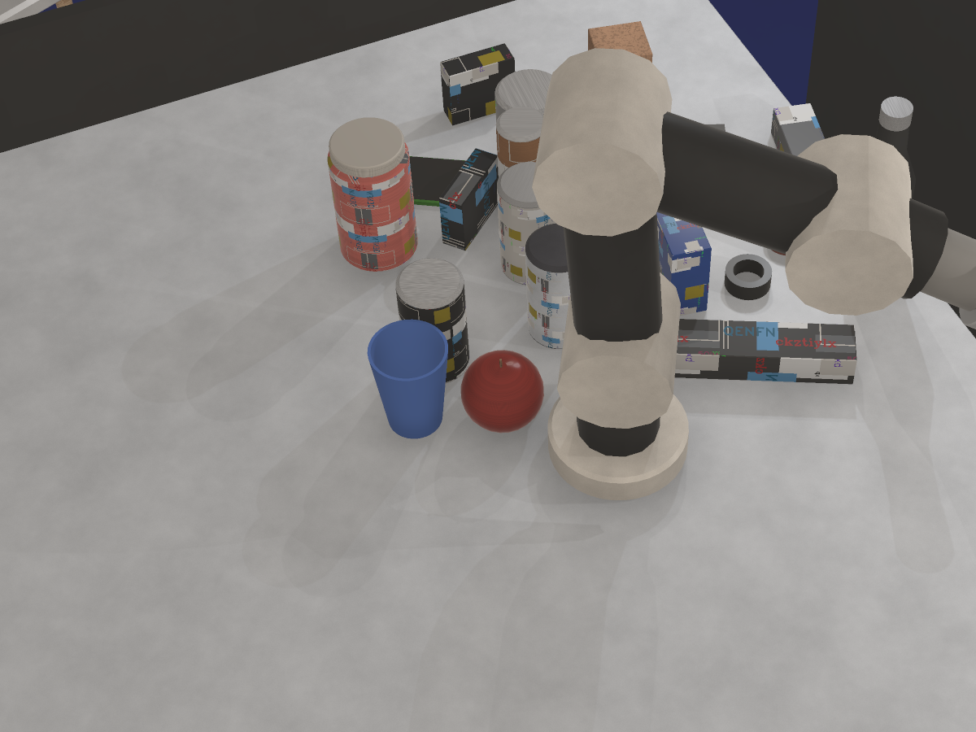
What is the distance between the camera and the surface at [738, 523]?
The estimated depth of the surface at [738, 523] from the camera is 1.71 m.
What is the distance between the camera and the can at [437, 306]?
The estimated depth of the can at [437, 306] from the camera is 1.74 m.
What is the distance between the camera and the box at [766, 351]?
The estimated depth of the box at [766, 351] from the camera is 1.79 m.
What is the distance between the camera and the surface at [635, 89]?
The estimated depth of the surface at [635, 89] from the camera is 1.44 m.
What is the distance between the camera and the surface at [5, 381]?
The estimated depth of the surface at [5, 381] from the camera is 1.86 m.
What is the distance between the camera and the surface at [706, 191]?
The estimated depth of the surface at [706, 191] from the camera is 1.46 m.
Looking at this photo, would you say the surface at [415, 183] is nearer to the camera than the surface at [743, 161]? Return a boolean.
false
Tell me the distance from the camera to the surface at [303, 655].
By my estimate, the surface at [303, 655] is 1.64 m from the camera.
